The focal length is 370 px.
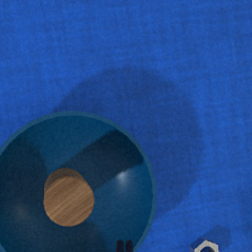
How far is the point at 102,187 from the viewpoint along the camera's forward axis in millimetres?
277

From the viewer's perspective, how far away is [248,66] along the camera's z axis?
0.307 meters

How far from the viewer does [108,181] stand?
10.93 inches

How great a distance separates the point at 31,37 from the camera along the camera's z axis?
0.891 feet

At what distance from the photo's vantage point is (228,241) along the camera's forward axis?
0.301 metres

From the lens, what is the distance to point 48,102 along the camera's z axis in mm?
273

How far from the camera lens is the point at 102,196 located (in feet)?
0.907

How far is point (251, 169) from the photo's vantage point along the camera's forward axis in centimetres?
30.6

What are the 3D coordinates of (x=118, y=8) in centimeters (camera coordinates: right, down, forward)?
(-0.6, -8.8, 28.5)

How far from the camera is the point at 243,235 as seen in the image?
304mm
